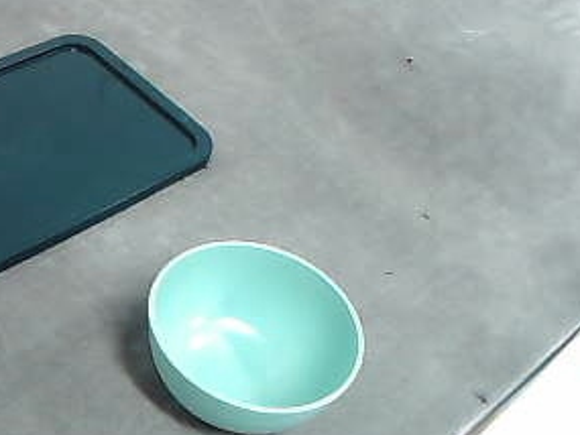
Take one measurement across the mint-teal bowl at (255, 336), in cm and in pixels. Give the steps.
Real span ≈ 11.1 cm
Edge pixels: (256, 242), (256, 433)
Span in the image = 433 - 242 = 191 px
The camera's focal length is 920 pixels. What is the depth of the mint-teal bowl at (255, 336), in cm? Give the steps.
Distance from the camera = focal length × real span / span in the image = 920 × 11.1 / 191 = 53.5 cm
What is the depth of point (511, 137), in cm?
75.9
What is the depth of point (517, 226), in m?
0.687
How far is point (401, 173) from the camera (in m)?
0.699
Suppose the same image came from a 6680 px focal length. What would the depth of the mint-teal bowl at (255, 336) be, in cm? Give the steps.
Distance from the camera = focal length × real span / span in the image = 6680 × 11.1 / 191 = 388.2 cm
